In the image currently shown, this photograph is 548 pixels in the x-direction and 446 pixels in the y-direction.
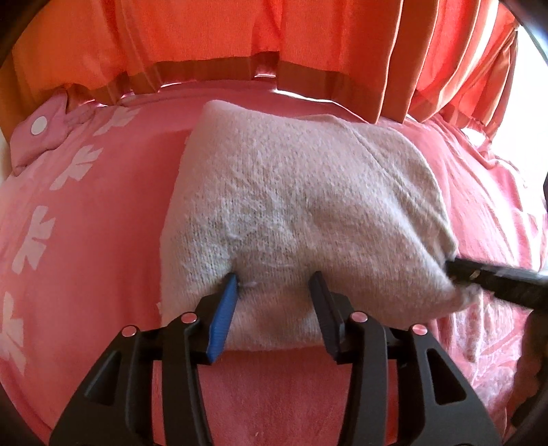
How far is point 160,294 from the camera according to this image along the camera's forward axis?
14.5 centimetres

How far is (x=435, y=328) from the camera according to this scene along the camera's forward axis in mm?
144

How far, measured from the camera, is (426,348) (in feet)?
0.163

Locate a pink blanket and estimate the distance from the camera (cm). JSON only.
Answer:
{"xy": [103, 240], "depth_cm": 16.1}

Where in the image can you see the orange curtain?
(206,34)

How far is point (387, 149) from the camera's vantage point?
0.592 ft

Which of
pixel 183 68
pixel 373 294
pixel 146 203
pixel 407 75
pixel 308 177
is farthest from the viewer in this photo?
pixel 183 68

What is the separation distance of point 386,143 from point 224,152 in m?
0.161

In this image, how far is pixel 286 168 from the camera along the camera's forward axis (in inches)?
5.37

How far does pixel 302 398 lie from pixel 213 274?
0.113 meters

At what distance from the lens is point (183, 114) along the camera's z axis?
0.310m

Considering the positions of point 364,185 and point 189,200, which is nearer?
point 189,200

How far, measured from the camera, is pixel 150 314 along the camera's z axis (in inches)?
5.28

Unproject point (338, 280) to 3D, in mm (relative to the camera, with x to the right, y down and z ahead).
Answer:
(38, 33, 114)

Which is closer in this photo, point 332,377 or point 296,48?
point 332,377

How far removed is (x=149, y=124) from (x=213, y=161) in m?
0.263

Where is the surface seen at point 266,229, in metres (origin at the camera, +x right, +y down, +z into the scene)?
(-0.004, 0.003, 0.121)

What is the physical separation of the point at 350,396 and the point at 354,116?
457 millimetres

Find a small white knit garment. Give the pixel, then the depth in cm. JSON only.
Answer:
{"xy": [301, 213], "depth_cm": 12.7}

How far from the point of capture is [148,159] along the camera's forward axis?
23.5cm
